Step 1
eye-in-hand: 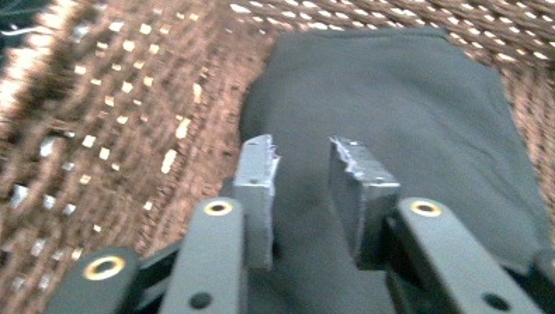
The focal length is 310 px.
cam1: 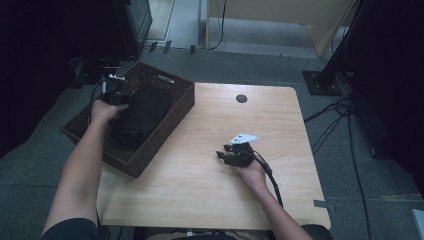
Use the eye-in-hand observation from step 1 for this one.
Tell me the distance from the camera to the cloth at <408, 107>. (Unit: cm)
15.0 cm, roughly.
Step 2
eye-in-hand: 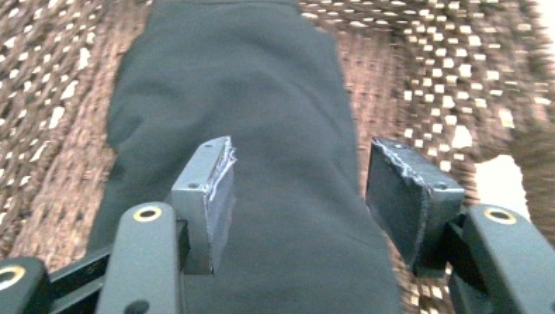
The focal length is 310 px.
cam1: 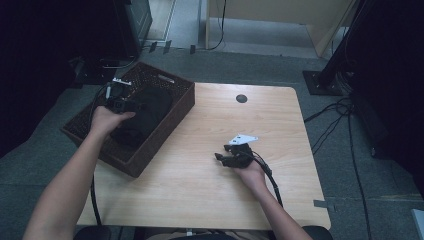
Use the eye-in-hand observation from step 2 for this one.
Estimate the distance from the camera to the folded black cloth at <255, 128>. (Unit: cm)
It's roughly 17.1 cm from the lens.
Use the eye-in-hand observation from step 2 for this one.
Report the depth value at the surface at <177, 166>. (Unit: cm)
Its depth is about 16.1 cm.
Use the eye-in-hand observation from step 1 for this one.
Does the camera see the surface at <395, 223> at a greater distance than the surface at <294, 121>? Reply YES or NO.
NO
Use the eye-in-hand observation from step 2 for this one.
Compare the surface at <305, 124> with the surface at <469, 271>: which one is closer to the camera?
The surface at <469, 271> is closest.
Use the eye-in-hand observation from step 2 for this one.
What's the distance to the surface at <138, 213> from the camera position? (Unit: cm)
7.0 cm or so.
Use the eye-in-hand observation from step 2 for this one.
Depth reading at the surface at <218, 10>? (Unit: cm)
About 20.1 cm.
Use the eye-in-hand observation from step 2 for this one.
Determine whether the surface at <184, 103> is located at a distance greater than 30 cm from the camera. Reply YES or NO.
NO
